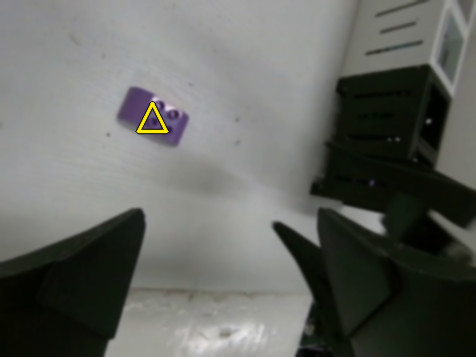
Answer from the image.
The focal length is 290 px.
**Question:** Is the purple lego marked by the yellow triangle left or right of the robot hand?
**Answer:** left

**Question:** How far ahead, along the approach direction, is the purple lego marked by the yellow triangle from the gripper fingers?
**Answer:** around 12.6 cm

